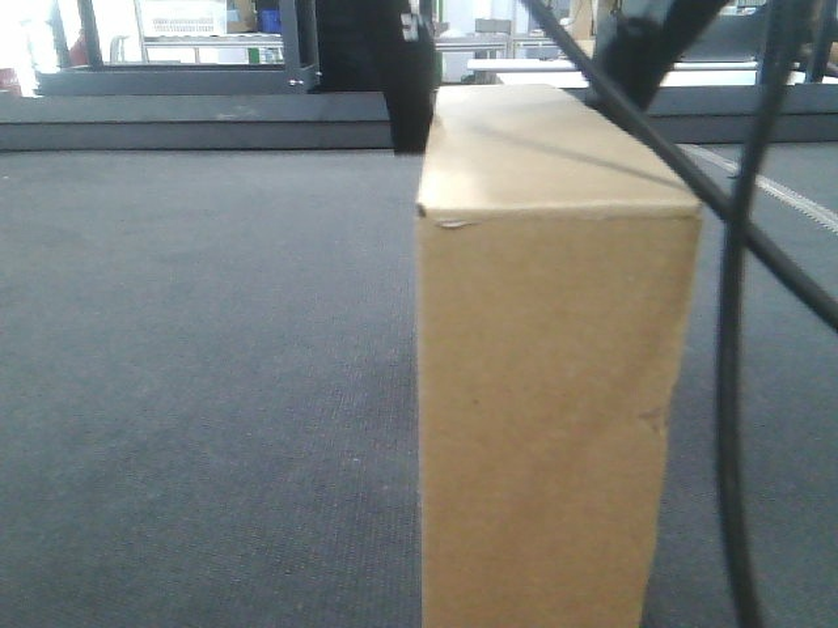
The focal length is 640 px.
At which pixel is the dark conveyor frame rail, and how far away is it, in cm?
(312, 119), 94.9 cm
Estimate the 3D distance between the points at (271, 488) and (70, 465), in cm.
10.1
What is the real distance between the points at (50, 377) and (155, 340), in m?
0.07
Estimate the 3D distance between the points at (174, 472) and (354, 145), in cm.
74.7
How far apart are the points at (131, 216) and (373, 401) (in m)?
0.47
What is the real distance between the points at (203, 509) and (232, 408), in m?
0.08
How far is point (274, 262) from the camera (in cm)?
55.8
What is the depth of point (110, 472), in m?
0.29
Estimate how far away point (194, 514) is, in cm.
26.8
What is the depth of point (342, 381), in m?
0.37
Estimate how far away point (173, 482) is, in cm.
28.9
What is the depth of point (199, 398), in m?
0.35
